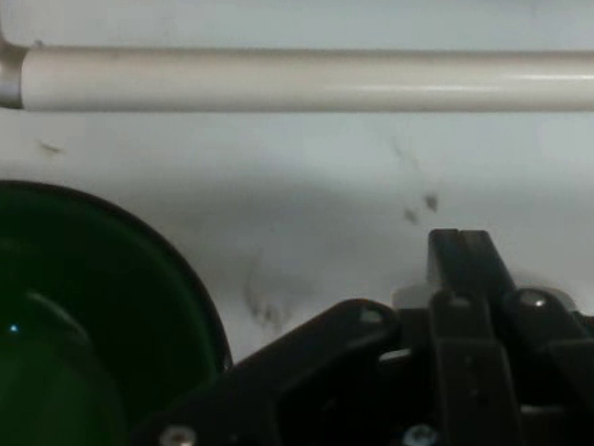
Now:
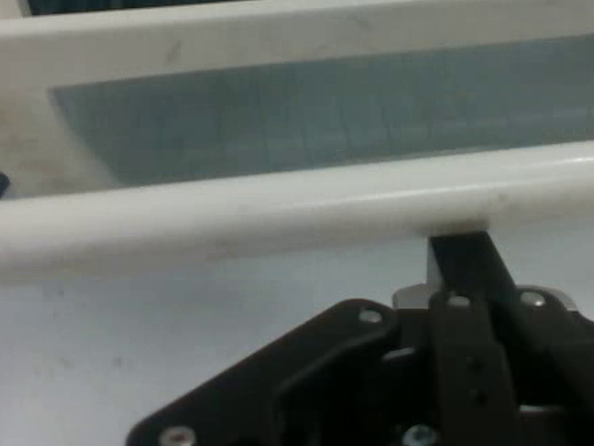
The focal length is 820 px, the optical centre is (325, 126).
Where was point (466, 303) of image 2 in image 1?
on the gripper
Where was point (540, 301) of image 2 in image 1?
on the gripper
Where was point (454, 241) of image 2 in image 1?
on the gripper
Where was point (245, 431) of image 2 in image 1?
on the gripper
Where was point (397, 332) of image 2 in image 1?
on the gripper
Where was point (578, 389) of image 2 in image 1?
on the gripper
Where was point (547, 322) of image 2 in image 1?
on the gripper
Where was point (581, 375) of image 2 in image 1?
on the gripper
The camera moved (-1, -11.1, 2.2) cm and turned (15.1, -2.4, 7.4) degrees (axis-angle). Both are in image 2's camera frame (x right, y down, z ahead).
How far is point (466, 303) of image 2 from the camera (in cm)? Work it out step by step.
Same point in image 1: it moves with the camera, so can't triangulate
Estimated depth ≈ 13.3 cm
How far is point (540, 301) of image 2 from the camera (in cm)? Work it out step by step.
Same point in image 1: it moves with the camera, so can't triangulate
Estimated depth ≈ 13.9 cm
